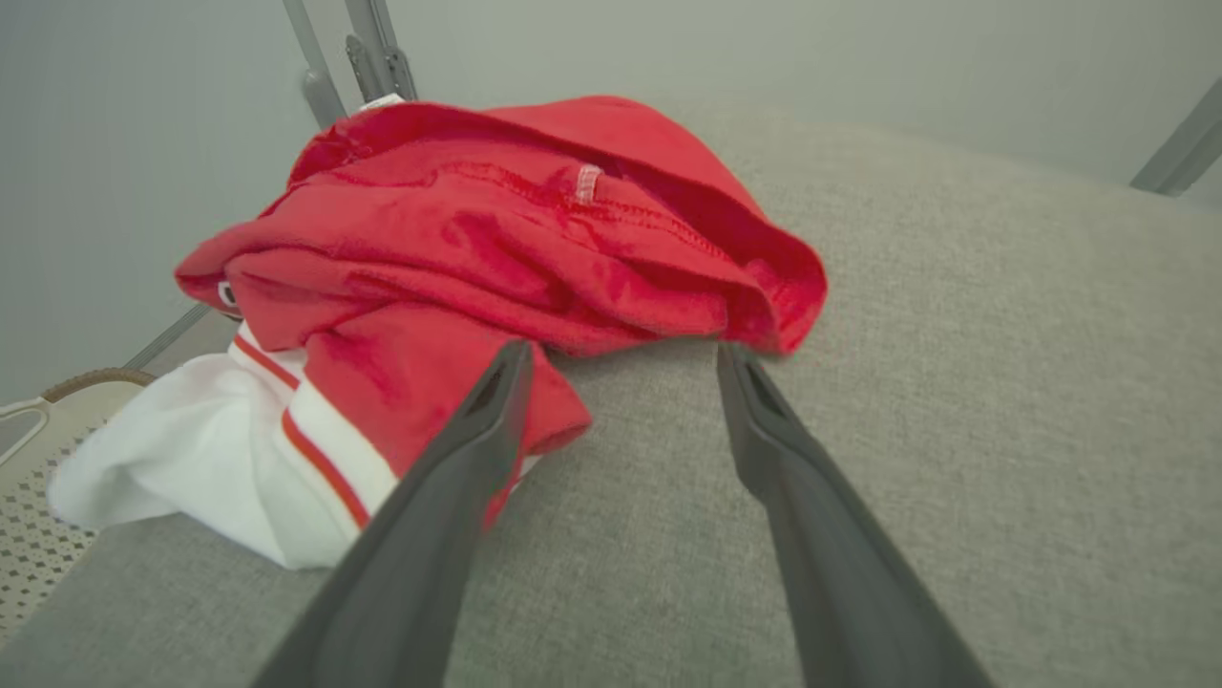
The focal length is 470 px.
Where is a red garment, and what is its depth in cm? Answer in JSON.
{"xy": [545, 223], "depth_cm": 15.0}
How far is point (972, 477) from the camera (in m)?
0.132
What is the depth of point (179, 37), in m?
0.446
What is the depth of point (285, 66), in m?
0.558
